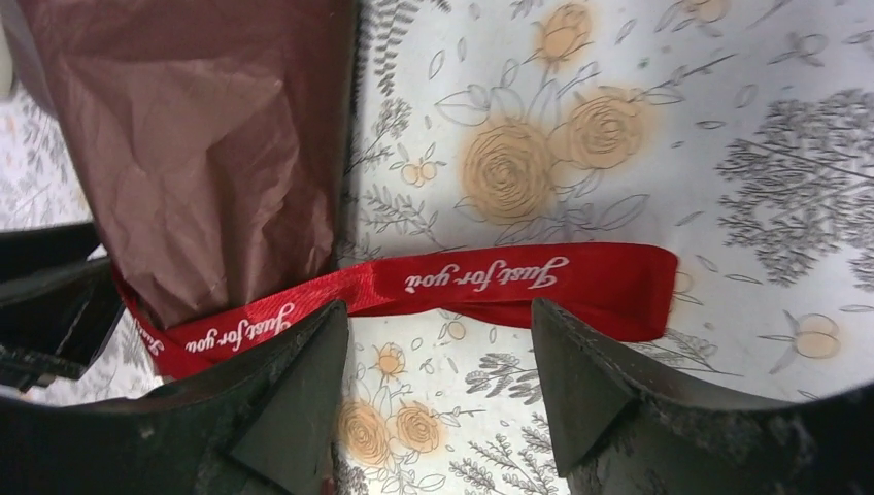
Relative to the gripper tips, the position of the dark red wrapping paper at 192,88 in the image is higher.
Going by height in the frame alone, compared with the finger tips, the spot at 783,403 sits lower.
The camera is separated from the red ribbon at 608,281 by 160 millimetres.
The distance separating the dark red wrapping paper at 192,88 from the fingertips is 139 millimetres.
